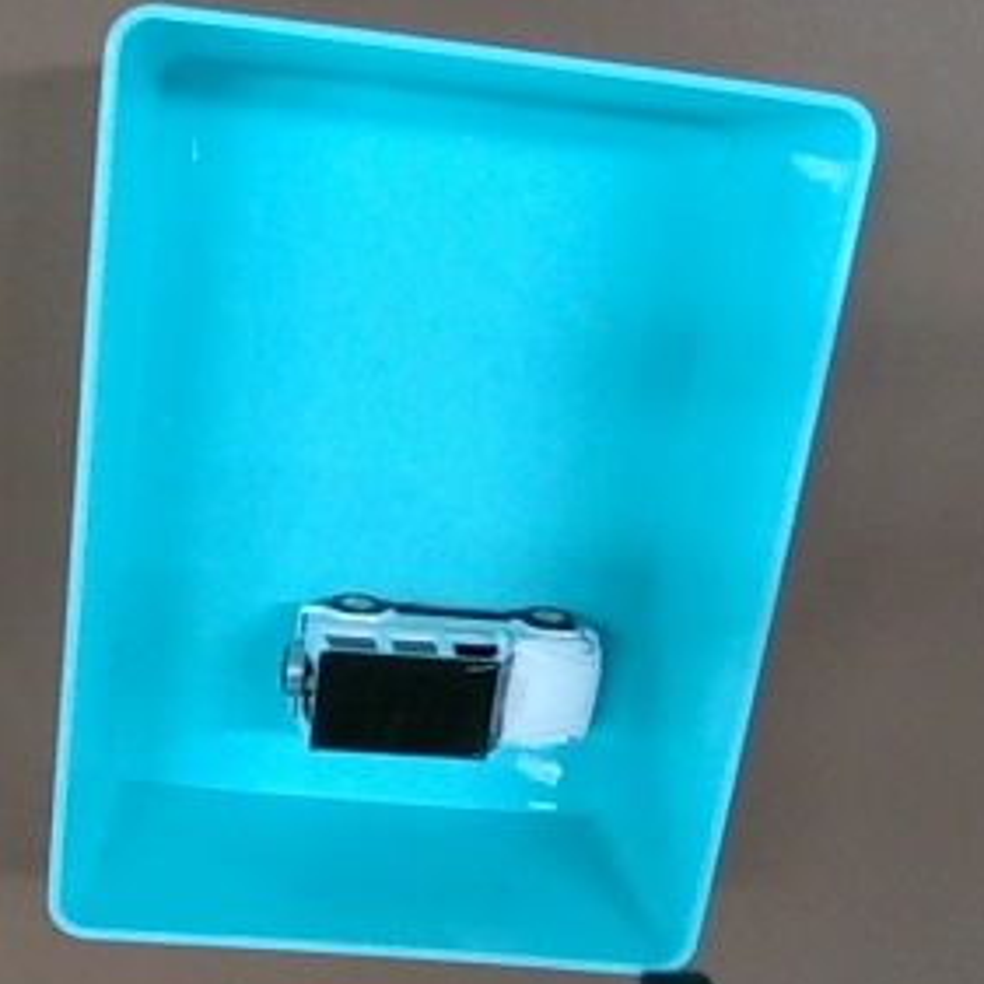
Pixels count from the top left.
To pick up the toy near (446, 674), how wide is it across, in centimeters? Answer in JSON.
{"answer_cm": 5.5}
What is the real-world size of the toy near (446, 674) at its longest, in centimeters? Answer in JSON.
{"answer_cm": 11.8}
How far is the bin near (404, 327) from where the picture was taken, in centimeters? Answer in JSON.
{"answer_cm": 49.1}
